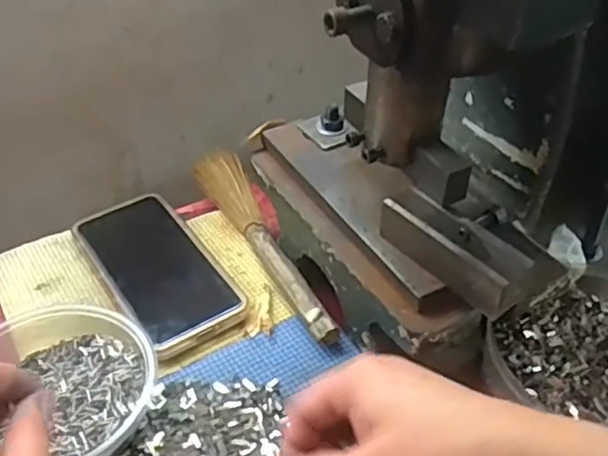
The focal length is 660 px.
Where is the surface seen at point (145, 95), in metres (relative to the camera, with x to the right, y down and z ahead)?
(-0.157, -0.131, 0.652)

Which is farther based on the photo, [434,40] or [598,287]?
[598,287]

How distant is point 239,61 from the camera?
0.672 meters

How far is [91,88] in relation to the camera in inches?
24.63

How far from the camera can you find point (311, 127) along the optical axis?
500 millimetres

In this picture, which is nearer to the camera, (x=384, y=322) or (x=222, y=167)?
(x=384, y=322)

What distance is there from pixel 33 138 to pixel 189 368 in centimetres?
34.0

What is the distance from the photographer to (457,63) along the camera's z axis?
34.4 centimetres

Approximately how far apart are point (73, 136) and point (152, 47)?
0.383 ft

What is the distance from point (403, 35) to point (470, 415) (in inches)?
7.33

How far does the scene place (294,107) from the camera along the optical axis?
0.719 meters

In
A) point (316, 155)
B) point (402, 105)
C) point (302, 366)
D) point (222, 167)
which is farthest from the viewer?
point (222, 167)

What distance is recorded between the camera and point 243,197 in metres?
0.546

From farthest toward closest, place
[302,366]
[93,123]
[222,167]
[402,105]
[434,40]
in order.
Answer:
1. [93,123]
2. [222,167]
3. [302,366]
4. [402,105]
5. [434,40]

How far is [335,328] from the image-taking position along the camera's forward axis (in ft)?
1.423

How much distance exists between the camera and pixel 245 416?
390 mm

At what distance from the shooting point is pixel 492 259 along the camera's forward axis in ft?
1.214

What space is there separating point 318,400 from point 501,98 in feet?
0.823

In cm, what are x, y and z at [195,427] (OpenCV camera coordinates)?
(-6.3, 11.6, 38.1)

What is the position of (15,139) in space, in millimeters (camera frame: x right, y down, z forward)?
(-281, -86, 642)

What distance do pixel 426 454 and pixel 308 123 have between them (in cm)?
29.4

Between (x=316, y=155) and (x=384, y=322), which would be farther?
(x=316, y=155)

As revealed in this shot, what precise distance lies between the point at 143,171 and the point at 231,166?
16.4 cm
